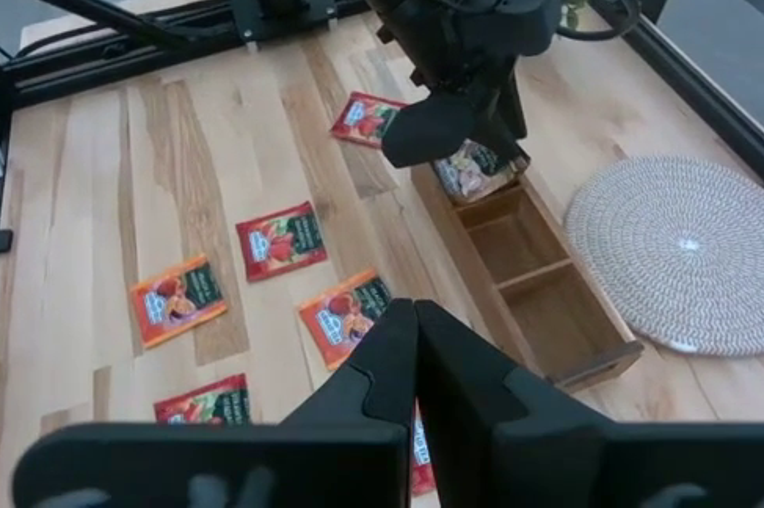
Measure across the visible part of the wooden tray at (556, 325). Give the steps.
Real size ≈ 8.4 cm
Opposite edges: (474, 300), (563, 238)
Size in the image = sqrt((563 - 474)^2 + (300 - 238)^2) = 108 px
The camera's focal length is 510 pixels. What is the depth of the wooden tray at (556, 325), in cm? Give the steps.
Depth = focal length * real size / size in the image = 510 * 8.4 / 108 = 39.7 cm
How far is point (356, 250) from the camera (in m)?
0.467
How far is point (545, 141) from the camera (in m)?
0.516
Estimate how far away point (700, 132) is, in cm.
50.3
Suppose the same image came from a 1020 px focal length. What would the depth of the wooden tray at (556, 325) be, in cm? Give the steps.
Depth = focal length * real size / size in the image = 1020 * 8.4 / 108 = 79.3 cm
